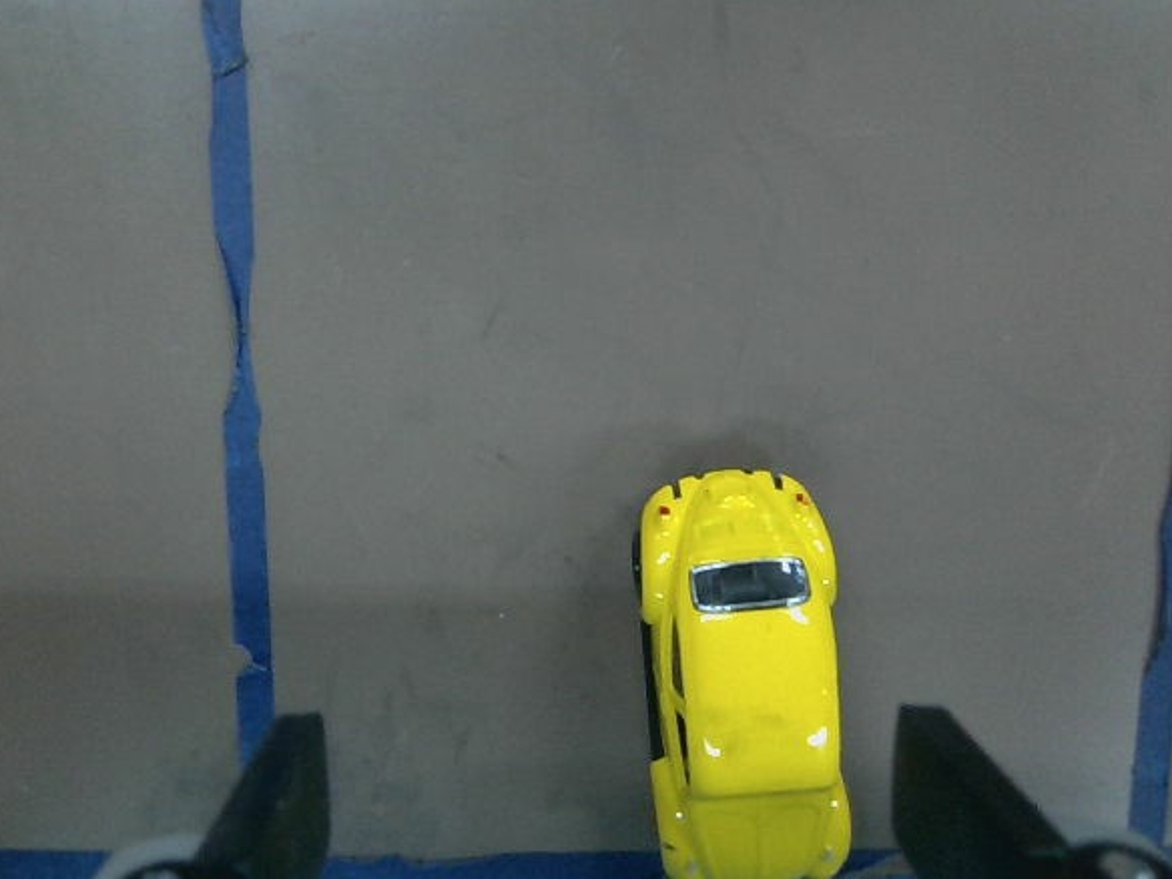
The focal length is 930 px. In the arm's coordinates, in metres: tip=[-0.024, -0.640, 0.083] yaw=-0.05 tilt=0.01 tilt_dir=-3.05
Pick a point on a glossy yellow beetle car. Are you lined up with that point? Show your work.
Glossy yellow beetle car: at (735, 556)
Where the gripper would land: (586, 592)
Offset right in the image ≈ 0.033 m
Offset up in the image ≈ 0.018 m
Image right, in the arm's axes = (cos(yaw), sin(yaw)) = (cos(-0.05), sin(-0.05)) = (0.999, -0.050)
Image up, in the arm's axes = (-sin(yaw), cos(yaw)) = (0.050, 0.999)
Move = offset right * image right + offset up * image up = 0.033 * (0.999, -0.050) + 0.018 * (0.050, 0.999) = (0.034, 0.016) m
Goal = tip + move = (-0.024, -0.640) + (0.034, 0.016) = (0.010, -0.624) m
Length of the move = sqrt(0.034^2 + 0.016^2) = 0.038 m
Lined up (within 0.02 m)? 0.038 >= 0.02, so no
